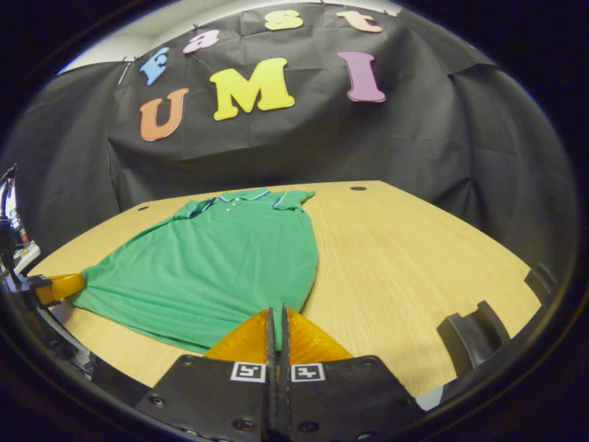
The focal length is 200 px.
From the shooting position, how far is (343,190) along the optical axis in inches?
24.28

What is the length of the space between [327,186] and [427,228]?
427 millimetres

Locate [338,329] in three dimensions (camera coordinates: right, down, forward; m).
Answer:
(0.041, 0.109, 0.148)

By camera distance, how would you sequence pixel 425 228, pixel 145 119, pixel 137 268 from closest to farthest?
pixel 137 268 < pixel 425 228 < pixel 145 119

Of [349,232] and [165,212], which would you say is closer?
[349,232]

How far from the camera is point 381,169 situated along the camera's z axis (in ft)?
2.342

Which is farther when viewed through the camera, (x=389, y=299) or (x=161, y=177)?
(x=161, y=177)

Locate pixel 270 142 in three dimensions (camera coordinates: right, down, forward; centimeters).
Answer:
(-9.1, -35.1, 71.7)

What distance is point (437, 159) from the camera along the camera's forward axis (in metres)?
0.611

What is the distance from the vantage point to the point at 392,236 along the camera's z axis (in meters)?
0.298

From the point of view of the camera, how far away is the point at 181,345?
125 millimetres

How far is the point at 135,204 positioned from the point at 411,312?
1.217 metres

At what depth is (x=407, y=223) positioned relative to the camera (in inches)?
13.41

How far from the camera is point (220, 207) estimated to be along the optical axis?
53.8 cm

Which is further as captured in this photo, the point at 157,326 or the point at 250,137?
the point at 250,137

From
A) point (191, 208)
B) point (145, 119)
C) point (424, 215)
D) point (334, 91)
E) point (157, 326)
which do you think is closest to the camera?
point (157, 326)

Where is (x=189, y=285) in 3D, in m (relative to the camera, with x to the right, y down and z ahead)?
(-0.133, 0.093, 0.213)

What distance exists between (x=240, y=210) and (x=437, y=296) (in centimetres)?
46.4

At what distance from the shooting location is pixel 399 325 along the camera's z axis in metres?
0.137

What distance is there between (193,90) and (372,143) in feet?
2.806

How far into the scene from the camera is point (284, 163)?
75.9 cm

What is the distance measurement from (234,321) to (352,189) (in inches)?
21.98

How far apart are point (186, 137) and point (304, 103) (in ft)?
1.767
